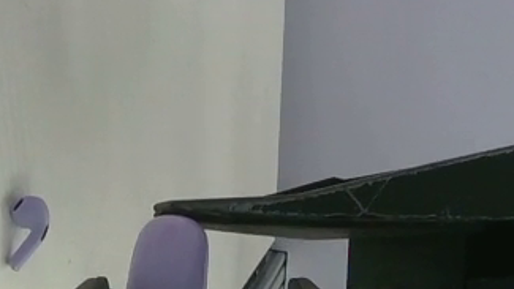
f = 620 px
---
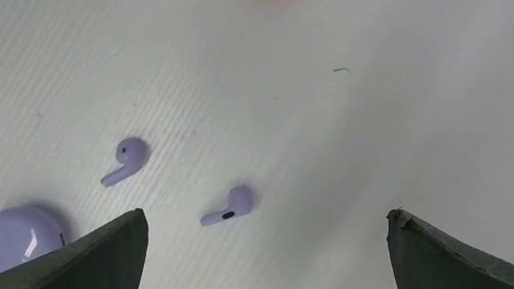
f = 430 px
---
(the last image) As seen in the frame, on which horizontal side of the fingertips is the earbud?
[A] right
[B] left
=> B
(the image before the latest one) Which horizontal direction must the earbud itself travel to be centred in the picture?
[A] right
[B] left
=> A
